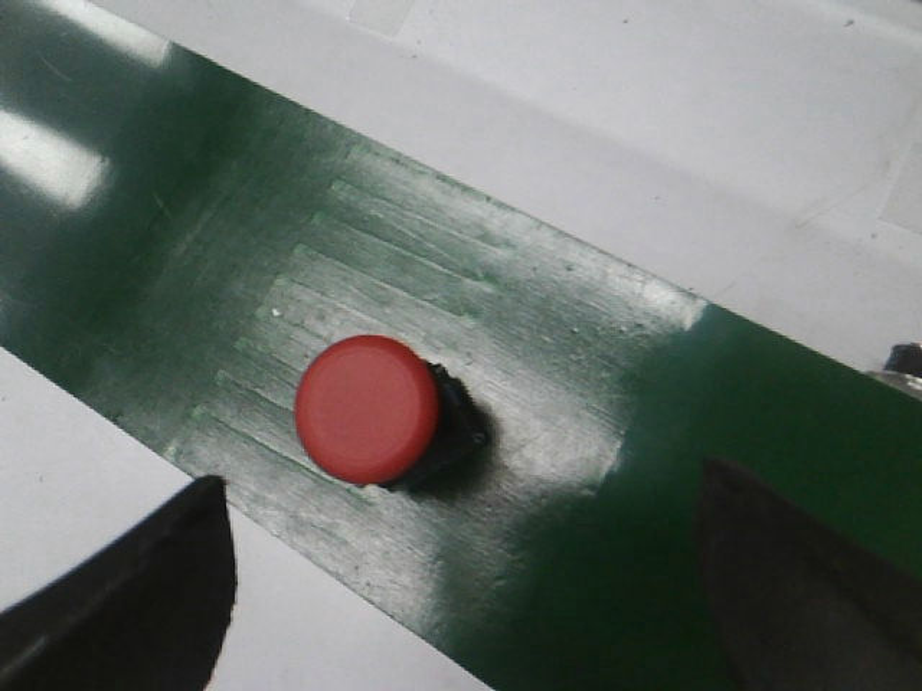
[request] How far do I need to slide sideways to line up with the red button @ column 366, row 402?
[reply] left: 2.5 centimeters
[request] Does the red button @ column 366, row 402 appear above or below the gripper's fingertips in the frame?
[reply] above
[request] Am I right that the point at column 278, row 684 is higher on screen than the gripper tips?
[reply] no
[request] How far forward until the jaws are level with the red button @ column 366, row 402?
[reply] 5.8 centimeters
